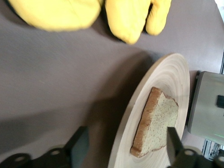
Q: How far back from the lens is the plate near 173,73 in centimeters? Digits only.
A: 29.8
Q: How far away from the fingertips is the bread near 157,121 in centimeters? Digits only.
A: 7.7
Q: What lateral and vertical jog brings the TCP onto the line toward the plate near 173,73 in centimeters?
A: 7.0 right, 5.2 up
